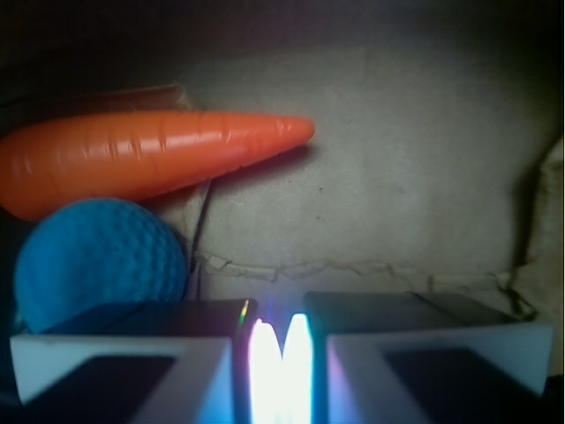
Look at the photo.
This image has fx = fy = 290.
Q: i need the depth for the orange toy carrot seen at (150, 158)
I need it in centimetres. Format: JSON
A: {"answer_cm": 7.4}
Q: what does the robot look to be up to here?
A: It looks like it's about to pick up one of the objects lying in front of the gripper.
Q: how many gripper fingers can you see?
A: two
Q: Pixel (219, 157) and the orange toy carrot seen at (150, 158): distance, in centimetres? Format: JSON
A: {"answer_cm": 1.8}
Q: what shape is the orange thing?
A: long and tapered, like a cone
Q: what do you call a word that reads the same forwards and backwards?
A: It's called a palindrome.
